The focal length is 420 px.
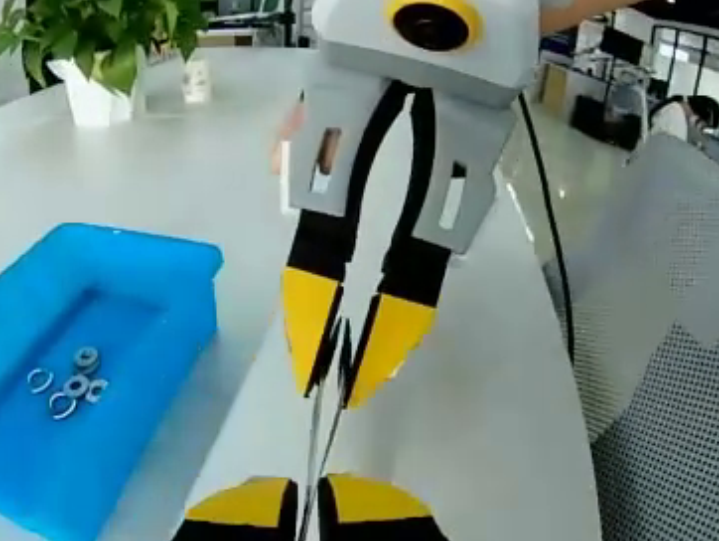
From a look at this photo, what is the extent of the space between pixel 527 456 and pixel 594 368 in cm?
10.3

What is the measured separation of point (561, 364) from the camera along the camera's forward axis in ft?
0.808

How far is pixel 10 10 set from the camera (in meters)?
0.391

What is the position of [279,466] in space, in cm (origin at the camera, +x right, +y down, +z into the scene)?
(-3.4, 8.8, 17.1)

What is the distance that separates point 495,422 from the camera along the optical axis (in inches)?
8.10

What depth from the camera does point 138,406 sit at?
0.152 metres

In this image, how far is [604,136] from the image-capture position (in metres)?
4.341

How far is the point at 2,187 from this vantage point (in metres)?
0.362

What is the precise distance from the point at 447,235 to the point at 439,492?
114 millimetres

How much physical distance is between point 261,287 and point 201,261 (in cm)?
6.6

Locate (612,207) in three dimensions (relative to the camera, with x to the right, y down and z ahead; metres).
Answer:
(0.213, -0.053, 0.302)

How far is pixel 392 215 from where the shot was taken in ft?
1.240

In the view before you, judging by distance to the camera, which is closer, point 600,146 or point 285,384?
point 285,384

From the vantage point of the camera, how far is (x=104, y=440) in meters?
0.126

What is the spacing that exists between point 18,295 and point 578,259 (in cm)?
40.6

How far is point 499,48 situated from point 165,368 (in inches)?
7.35

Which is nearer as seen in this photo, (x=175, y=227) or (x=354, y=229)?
(x=354, y=229)

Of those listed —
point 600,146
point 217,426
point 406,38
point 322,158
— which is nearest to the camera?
point 406,38

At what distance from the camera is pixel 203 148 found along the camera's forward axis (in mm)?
482

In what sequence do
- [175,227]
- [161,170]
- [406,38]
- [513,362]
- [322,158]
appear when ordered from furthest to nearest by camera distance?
1. [161,170]
2. [175,227]
3. [513,362]
4. [322,158]
5. [406,38]

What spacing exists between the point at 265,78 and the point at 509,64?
90.2 cm

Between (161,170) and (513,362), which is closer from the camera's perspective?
(513,362)

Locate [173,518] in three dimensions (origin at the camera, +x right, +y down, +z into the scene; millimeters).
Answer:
(-74, 103, 140)
